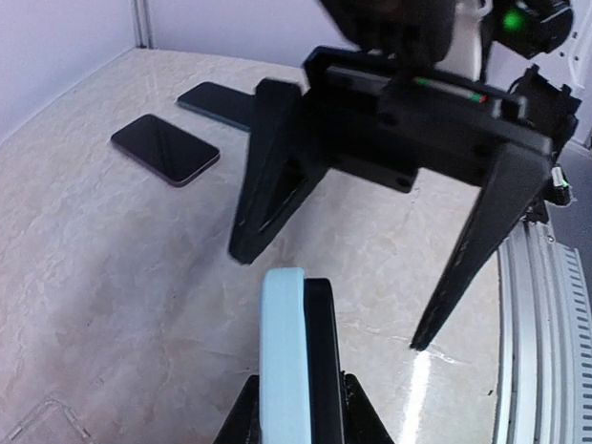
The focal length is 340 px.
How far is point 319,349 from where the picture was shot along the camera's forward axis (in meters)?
0.08

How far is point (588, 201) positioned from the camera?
1.258ft

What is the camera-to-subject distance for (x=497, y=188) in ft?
0.30

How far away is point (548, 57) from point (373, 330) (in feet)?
1.21

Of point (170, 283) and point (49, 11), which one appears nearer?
point (170, 283)

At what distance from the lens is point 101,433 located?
0.18 metres

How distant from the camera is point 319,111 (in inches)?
5.69

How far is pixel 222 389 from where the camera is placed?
21.6 centimetres

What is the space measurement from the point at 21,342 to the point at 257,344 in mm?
212

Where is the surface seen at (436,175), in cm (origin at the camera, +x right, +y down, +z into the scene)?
(17.2, -5.7, 38.6)

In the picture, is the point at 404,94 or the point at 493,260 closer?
the point at 404,94

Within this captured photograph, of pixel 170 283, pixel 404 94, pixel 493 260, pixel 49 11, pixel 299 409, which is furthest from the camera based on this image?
pixel 49 11

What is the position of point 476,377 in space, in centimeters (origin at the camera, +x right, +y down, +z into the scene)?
(14.7, 12.6, 22.6)

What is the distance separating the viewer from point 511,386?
0.22 meters

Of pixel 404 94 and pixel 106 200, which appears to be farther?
pixel 106 200

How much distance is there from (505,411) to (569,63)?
0.38 metres

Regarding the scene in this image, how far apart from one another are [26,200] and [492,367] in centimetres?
52.0

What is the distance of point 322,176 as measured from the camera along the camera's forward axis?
161 mm

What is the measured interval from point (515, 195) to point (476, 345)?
0.690 ft

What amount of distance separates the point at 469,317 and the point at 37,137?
60.2 centimetres

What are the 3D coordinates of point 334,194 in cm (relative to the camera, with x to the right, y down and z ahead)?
(4.0, -2.9, 35.1)

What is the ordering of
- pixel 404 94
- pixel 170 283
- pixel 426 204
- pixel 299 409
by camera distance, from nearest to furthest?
pixel 299 409
pixel 404 94
pixel 170 283
pixel 426 204

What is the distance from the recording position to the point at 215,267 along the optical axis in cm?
28.2
